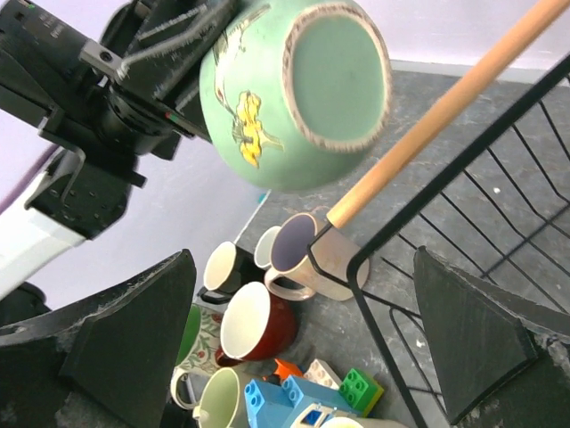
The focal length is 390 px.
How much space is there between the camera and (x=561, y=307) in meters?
0.335

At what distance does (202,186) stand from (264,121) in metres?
0.751

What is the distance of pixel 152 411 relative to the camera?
0.363 ft

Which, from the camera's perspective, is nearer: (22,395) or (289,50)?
(22,395)

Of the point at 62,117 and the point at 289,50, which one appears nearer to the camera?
the point at 289,50

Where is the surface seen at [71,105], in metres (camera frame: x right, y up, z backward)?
(-0.144, 0.074, -0.269)

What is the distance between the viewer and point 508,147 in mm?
458

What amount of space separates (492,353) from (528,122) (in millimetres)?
471

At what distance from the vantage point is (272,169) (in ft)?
0.514

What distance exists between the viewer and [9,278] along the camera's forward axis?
0.361 meters

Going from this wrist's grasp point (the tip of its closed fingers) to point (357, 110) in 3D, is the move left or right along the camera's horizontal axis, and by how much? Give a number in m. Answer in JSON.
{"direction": "right", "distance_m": 0.019}

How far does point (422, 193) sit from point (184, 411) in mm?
585

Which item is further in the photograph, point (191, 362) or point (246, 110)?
point (191, 362)

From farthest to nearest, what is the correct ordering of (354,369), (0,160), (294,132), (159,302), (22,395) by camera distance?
(0,160) → (354,369) → (294,132) → (159,302) → (22,395)

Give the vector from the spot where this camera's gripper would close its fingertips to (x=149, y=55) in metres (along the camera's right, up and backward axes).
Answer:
(-0.069, 0.089, -0.029)

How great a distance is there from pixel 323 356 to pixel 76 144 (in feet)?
1.310

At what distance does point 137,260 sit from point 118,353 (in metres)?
0.839

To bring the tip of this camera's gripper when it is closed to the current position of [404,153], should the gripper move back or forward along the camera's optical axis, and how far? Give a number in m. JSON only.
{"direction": "forward", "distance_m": 0.154}

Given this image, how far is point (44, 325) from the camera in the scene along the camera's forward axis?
8.0 centimetres

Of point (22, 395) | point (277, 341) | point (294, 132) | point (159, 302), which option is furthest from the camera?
point (277, 341)

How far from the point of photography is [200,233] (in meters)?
0.912

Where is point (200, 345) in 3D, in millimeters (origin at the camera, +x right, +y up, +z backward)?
(-126, -199, -588)

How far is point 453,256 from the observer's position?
0.447 m

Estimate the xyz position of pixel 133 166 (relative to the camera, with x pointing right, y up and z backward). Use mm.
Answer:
(-119, 38, -310)

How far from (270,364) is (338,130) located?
51.1 centimetres

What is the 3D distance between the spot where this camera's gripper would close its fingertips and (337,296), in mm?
400

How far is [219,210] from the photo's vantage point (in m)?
0.908
